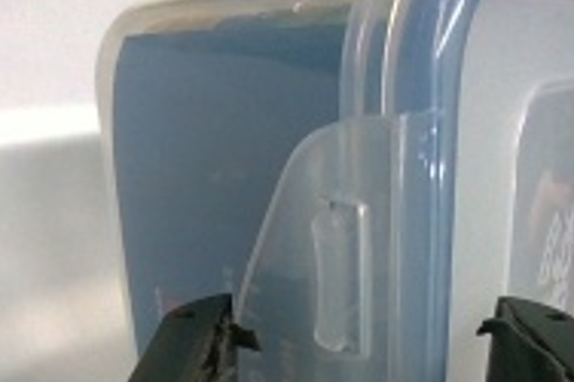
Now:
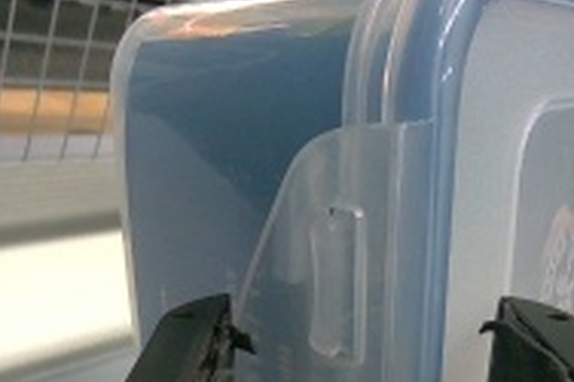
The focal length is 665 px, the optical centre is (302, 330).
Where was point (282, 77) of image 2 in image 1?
moved
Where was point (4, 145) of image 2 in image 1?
out of view
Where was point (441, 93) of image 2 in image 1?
moved
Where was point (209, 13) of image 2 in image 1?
moved
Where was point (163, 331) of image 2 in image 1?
on the gripper
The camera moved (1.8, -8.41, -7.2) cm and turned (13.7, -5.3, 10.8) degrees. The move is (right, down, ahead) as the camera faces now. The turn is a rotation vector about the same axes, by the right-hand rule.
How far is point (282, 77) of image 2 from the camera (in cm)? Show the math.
Same point in image 1: it moved, so can't triangulate
Depth ~ 10.1 cm
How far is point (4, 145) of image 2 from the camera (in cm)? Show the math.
Same point in image 1: out of view, so can't triangulate
Depth ~ 42.8 cm
